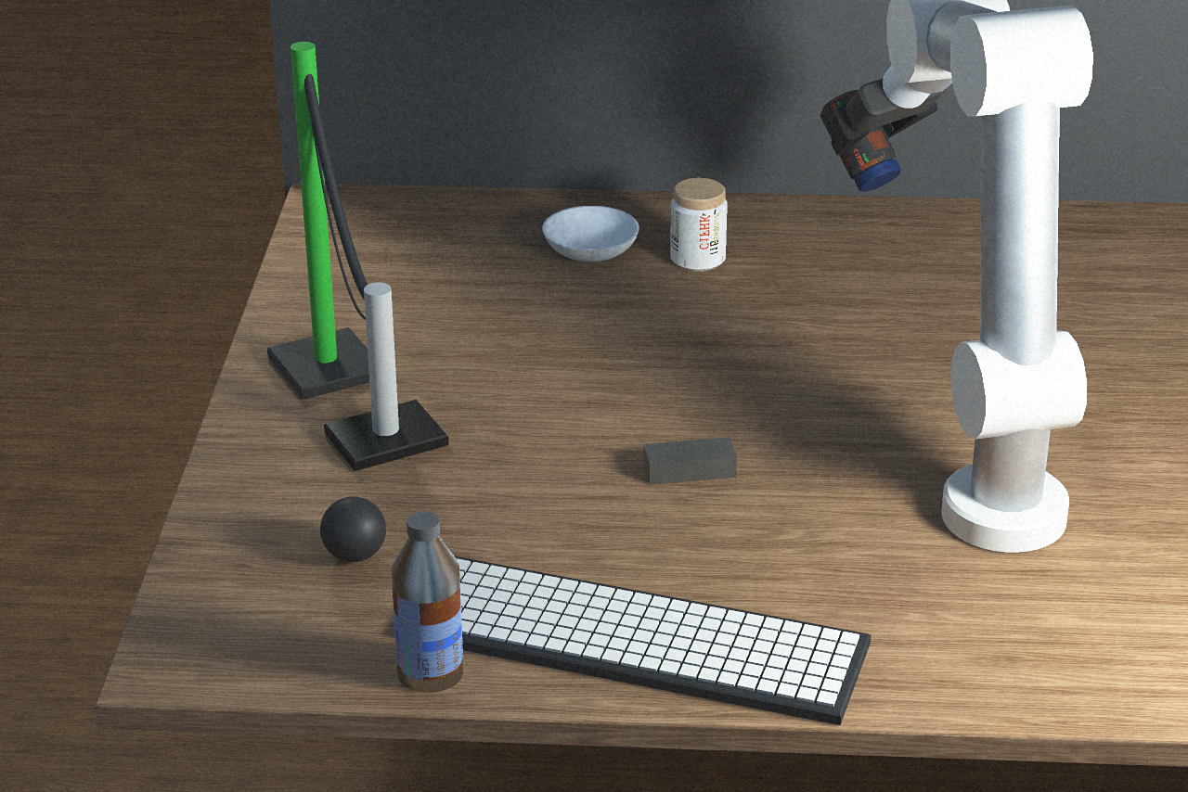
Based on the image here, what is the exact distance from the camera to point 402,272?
2.92 meters

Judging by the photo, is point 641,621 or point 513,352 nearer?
point 641,621

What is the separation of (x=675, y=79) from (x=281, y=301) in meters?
0.59

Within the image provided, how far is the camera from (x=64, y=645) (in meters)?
3.42

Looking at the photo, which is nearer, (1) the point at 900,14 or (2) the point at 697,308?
(1) the point at 900,14

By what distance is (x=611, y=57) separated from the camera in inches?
118.84

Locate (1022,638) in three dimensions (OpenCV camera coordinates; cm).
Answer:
(41.6, 23.6, 228.6)

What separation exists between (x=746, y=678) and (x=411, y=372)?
27.05 inches

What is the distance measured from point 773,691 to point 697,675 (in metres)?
0.07

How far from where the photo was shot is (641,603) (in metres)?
2.31

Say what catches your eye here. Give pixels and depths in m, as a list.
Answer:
- ball (353, 529): 2.357 m
- bottle (427, 608): 2.167 m

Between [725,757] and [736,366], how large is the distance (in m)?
0.71

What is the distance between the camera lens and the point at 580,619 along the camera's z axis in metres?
2.29

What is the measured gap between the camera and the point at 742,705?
7.208 ft

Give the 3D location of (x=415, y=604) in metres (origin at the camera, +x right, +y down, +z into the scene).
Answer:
(-0.164, 0.192, 2.165)

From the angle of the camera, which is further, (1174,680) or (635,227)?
(635,227)

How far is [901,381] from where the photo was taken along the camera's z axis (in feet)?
8.85

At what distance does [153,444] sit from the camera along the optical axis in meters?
3.88
